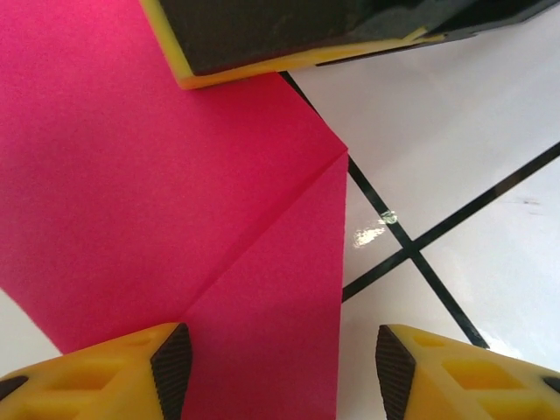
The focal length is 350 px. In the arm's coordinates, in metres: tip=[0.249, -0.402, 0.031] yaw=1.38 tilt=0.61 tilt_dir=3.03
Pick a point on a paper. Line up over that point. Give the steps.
Paper: at (160, 203)
Spot straight below the gripper: (283, 338)
Offset right in the picture ≈ -0.032 m
Offset up in the picture ≈ 0.036 m
Picture right, in the arm's axes = (cos(yaw), sin(yaw)) = (cos(1.38), sin(1.38)) = (0.190, 0.982)
Picture up, in the arm's axes = (-sin(yaw), cos(yaw)) = (-0.982, 0.190)
Move = offset right × picture right + offset up × picture up = -0.032 × (0.190, 0.982) + 0.036 × (-0.982, 0.190) = (-0.041, -0.025) m
New position = tip + move = (0.249, -0.402) + (-0.041, -0.025) = (0.208, -0.427) m
Length of the move = √((-0.041)² + (-0.025)²) = 0.048 m
Lined up to begin with (within 0.02 m)? 0.048 ≥ 0.02, so no
